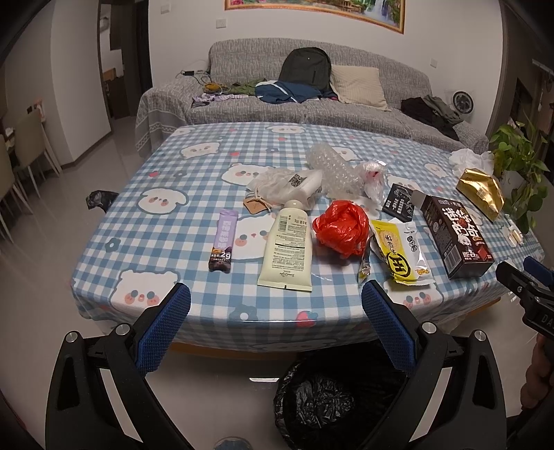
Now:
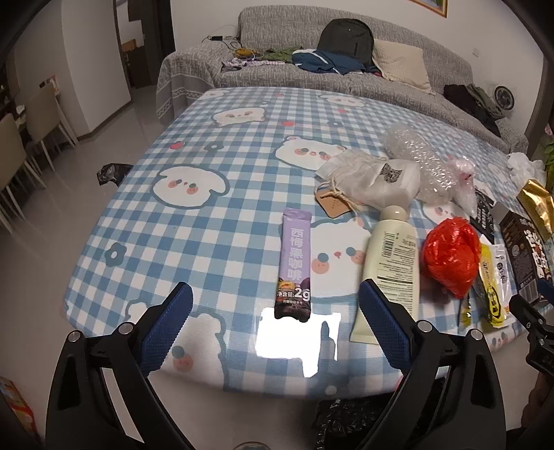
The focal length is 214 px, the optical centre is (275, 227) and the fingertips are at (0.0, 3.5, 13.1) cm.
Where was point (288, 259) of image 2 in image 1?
[218, 237]
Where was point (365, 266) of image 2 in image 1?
[268, 239]
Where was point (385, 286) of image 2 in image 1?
[281, 250]
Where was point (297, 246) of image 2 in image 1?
[225, 230]
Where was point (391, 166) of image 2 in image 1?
[300, 175]
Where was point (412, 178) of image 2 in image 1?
[311, 181]
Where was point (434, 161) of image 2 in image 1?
[340, 167]
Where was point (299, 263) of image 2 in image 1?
[225, 239]
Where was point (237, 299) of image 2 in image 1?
[188, 262]
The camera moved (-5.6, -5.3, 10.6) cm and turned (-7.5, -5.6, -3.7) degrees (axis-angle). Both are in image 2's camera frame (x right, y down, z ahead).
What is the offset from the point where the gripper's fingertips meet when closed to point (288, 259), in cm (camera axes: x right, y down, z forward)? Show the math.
Match in image 1: (218, 237)
Lens distortion: small
Corrected for the turn = (218, 237) rotated by (7.5, 5.6, 3.7) degrees = (240, 206)
Shift in y = 206 - 259 = -53 px
Pixels from centre = 206 - 227 = -21 px
Depth = (focal length × move down - pixels from centre × move ahead) / shift = (214 × (-5.3) - (-21) × 10.6) / (-53) = (-1134.2 - (-222.6)) / (-53) = -911.6 / (-53) = 17.2 cm
Right of the camera = (x - centre x) × depth / focal length = (288 - 275) × 17.2 / 214 = 1.0 cm
Down from the camera = (y - centre y) × depth / focal length = (259 - 227) × 17.2 / 214 = 2.6 cm
Offset = (right, down, depth) - fingertips = (1.0, 2.6, 17.2) - (0.0, 3.5, 13.1) = (1.0, -0.9, 4.1) cm
If I closed now, would that point be between the fingertips? no
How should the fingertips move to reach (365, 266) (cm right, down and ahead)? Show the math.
Match in image 1: (268, 239)
Lens distortion: too large to triangulate
Estimated depth ≈ 16.2 cm
Right of the camera ≈ 7.4 cm
Down from the camera ≈ 3.2 cm
Offset = (right, down, depth) - fingertips = (7.4, 3.2, 16.2) - (0.0, 3.5, 13.1) = (7.4, -0.3, 3.1) cm
If I closed now, would that point be between the fingertips? no
